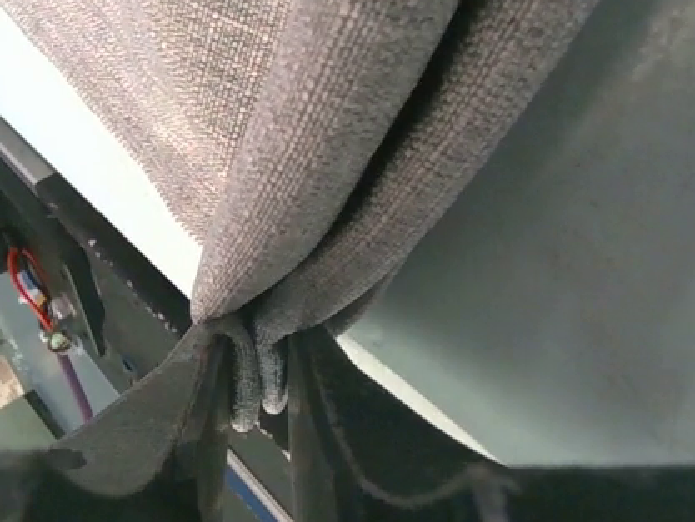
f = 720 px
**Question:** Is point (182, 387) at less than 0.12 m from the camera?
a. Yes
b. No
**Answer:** a.

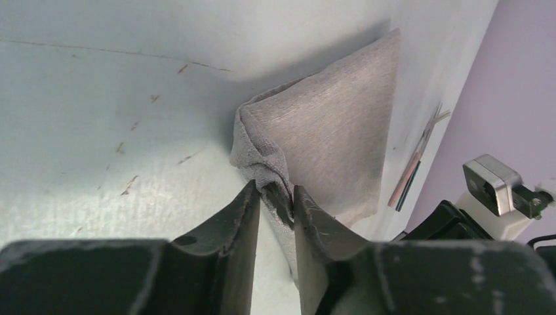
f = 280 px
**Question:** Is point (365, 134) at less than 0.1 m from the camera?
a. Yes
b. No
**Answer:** b.

